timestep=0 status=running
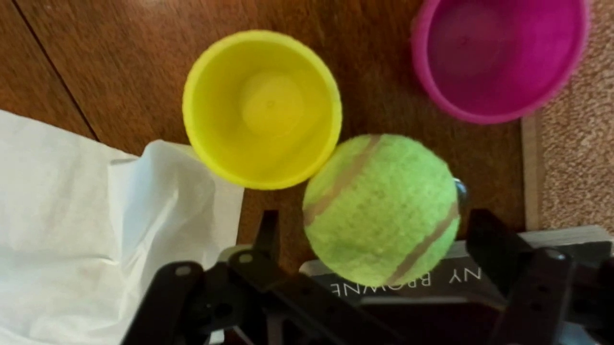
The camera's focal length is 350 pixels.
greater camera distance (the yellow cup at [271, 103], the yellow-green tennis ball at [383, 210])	the yellow cup
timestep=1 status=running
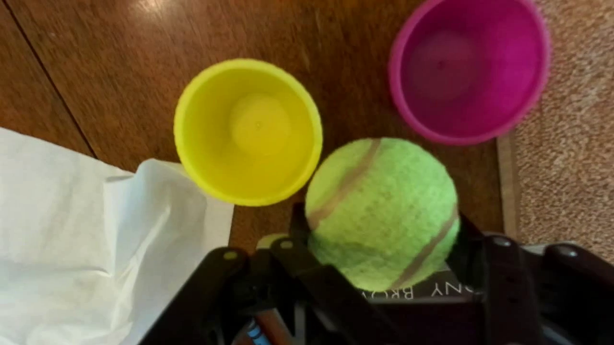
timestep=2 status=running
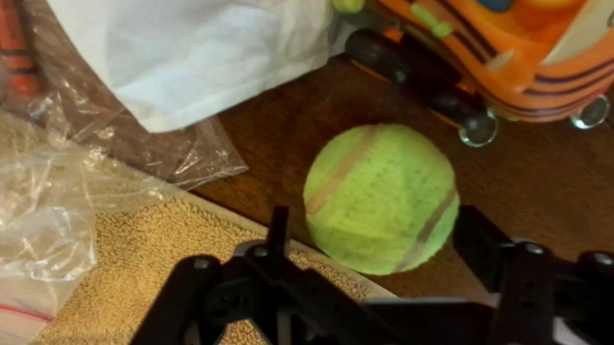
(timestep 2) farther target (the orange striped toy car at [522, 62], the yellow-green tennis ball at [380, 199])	the yellow-green tennis ball
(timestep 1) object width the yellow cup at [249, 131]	6 cm
